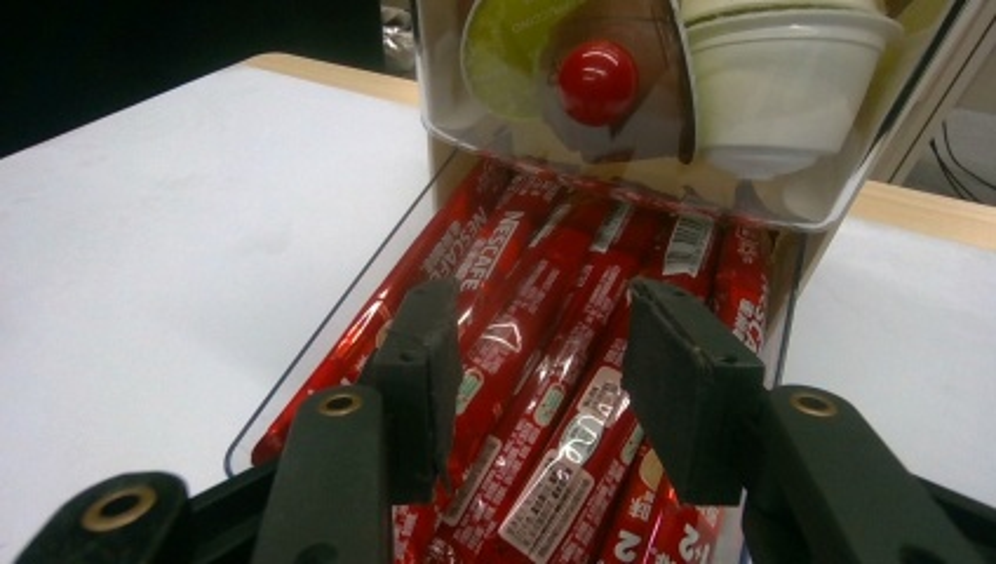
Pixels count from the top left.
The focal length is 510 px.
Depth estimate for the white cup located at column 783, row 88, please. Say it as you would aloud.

One hundred eighteen millimetres.

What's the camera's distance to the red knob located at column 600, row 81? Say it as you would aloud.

One hundred seven millimetres.

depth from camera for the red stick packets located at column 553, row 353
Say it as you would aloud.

One hundred fifty-four millimetres.

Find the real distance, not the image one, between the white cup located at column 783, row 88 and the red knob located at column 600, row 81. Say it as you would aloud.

Forty-six millimetres.

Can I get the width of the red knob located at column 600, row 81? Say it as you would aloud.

Seventeen millimetres.

